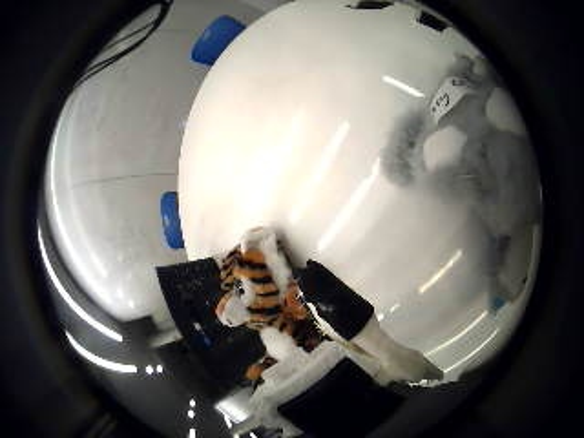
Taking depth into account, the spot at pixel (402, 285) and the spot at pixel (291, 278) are 91 mm apart.
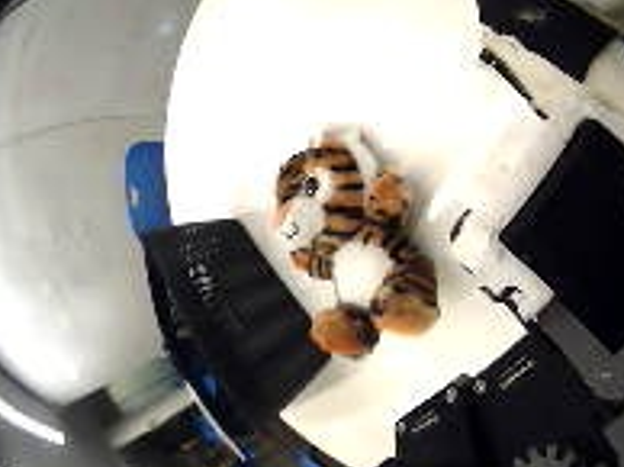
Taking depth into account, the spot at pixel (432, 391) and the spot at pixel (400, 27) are 341 mm apart.
